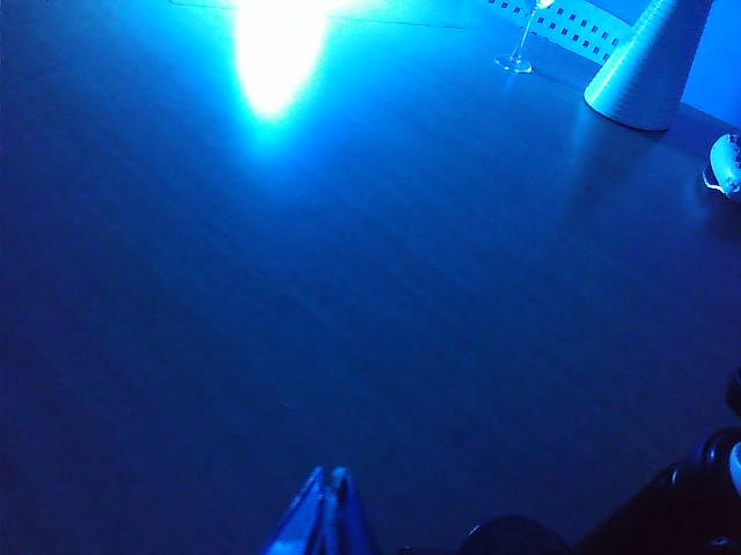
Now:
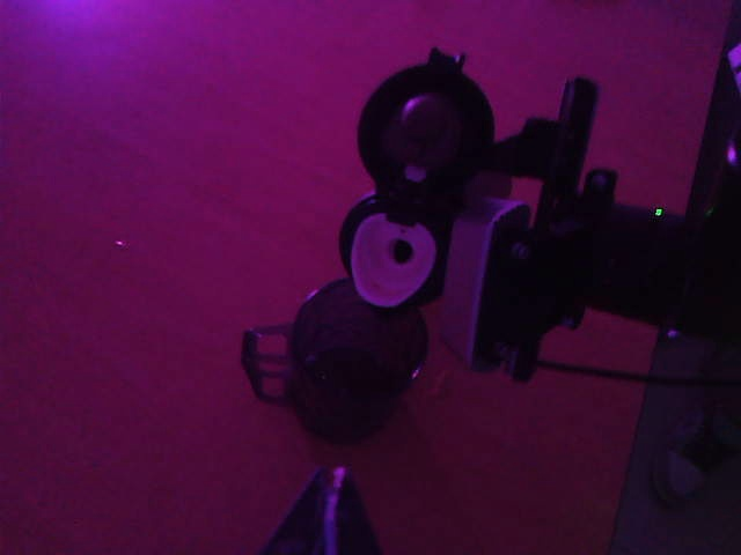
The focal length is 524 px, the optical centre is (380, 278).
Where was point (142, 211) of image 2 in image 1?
[311, 370]
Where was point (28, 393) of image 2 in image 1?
[173, 535]
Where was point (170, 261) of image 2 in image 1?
[325, 427]
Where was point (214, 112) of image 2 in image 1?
[388, 290]
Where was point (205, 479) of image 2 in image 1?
out of view
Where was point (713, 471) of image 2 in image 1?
out of view
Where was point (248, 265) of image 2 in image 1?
[394, 449]
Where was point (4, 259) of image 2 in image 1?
[186, 391]
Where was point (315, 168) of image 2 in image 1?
[471, 361]
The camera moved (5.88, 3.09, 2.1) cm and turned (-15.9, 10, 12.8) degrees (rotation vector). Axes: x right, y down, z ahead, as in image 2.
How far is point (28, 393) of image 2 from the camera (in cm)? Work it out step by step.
Same point in image 1: (173, 535)
Lens distortion: small
Corrected for the turn = (173, 535) rotated by (15.9, -10, -12.8) degrees = (134, 432)
Shift in x = 134 - 28 = 106 px
Pixels from centre = 134 - 380 = -246 px
Depth = (focal length * move right - pixels from centre * move ahead) / shift = (524 * 5.88 - (-246) * 2.1) / 106 = (3081.12 - (-516.6)) / 106 = 3597.72 / 106 = 33.9 cm
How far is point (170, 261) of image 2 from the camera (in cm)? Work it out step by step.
Same point in image 1: (325, 427)
Lens distortion: small
Corrected for the turn = (325, 427) rotated by (15.9, -10, -12.8) degrees = (253, 299)
Shift in x = 253 - 170 = 83 px
Pixels from centre = 253 - 380 = -127 px
Depth = (focal length * move right - pixels from centre * move ahead) / shift = (524 * 5.88 - (-127) * 2.1) / 83 = (3081.12 - (-266.7)) / 83 = 3347.82 / 83 = 40.3 cm
